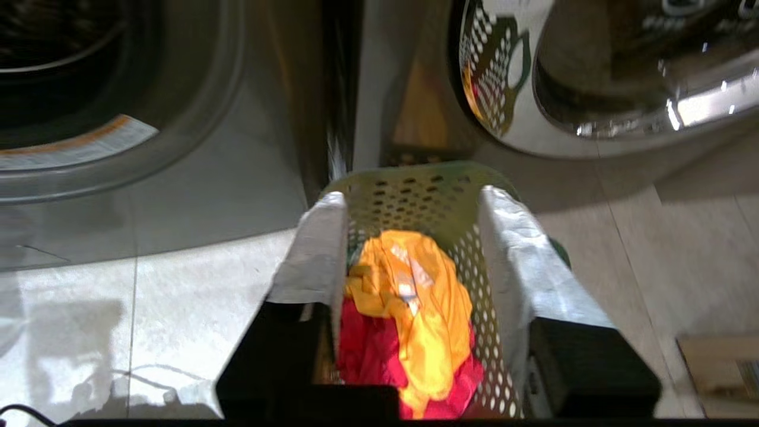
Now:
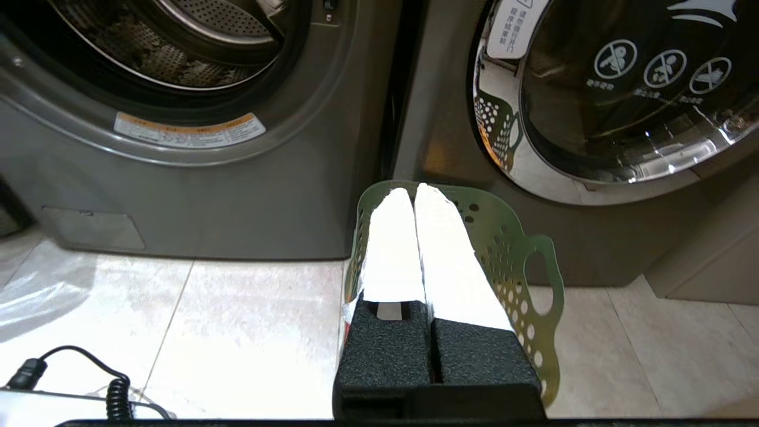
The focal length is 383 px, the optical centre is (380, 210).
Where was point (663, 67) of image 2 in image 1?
out of view
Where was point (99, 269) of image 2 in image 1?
[25, 290]
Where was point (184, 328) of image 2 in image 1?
[149, 342]
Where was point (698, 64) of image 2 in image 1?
out of view
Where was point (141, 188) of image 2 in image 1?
[18, 220]
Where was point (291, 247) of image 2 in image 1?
[246, 227]
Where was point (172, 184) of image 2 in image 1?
[59, 210]
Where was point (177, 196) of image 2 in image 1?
[74, 218]
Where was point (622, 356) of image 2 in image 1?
[620, 280]
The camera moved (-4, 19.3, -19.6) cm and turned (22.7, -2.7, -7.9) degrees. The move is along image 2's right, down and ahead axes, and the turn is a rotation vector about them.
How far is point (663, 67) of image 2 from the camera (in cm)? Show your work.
In image 1: out of view, so can't triangulate
Depth by eye ≈ 54.2 cm
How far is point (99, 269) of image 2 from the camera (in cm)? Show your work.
In image 1: (25, 290)
Lens distortion: small
Corrected for the turn = (25, 290) rotated by (-22.7, 2.7, 7.9) degrees = (-11, 405)
Disparity in y = 405 - 269 = 136 px
Pixels from centre = 405 - 210 = 195 px
Depth = (focal length × move down - pixels from centre × move ahead) / disparity = (383 × 19.3 - 195 × (-19.6)) / 136 = (7391.9 - (-3822)) / 136 = 11213.9 / 136 = 82.5 cm
